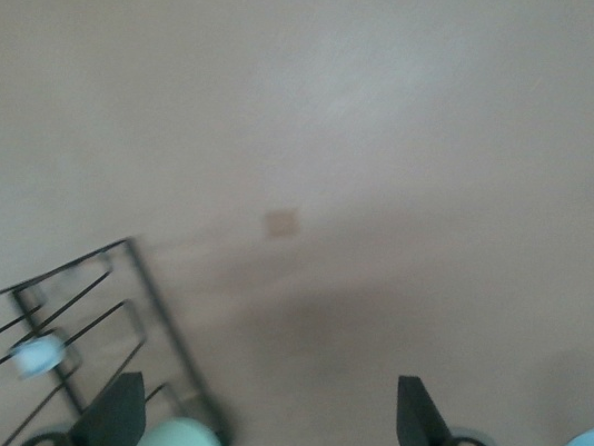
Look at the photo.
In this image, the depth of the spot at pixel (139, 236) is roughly 39.6 cm.
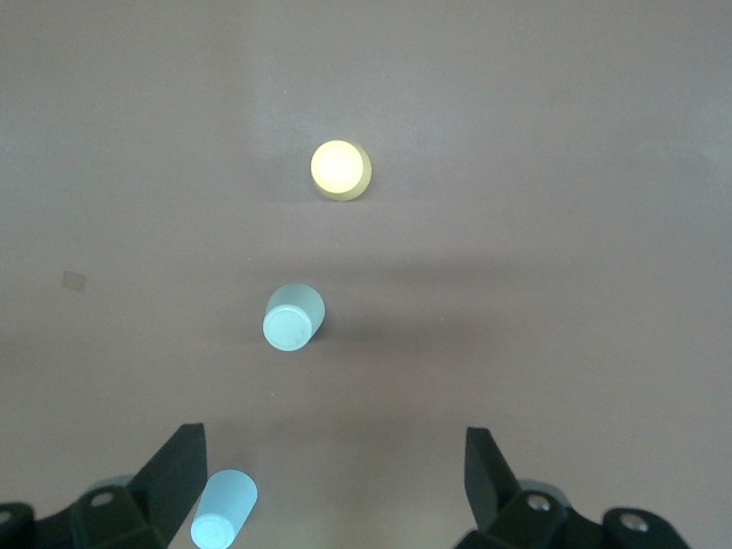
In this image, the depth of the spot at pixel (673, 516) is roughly 64.7 cm.
